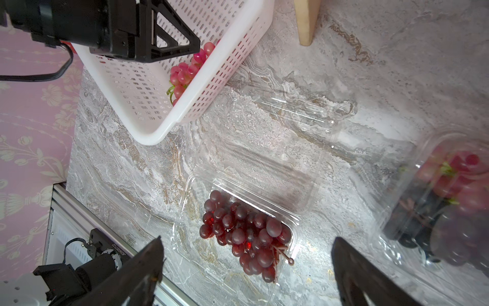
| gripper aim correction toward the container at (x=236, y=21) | Left: 0.009 m / up: 0.117 m |
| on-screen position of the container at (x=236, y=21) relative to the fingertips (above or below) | Above |
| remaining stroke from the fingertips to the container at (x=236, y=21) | 0.134 m |
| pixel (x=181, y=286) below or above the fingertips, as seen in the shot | Below |
